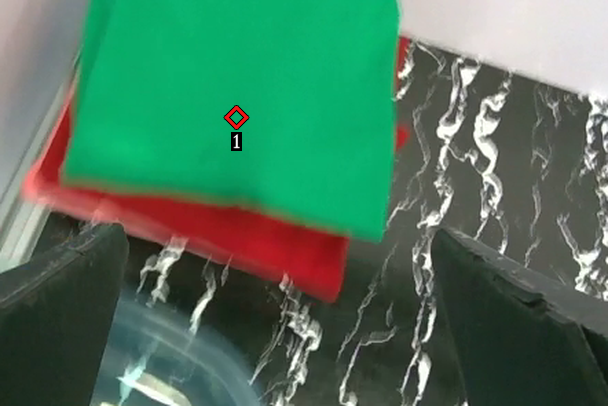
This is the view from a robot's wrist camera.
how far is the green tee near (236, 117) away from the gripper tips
228 mm.
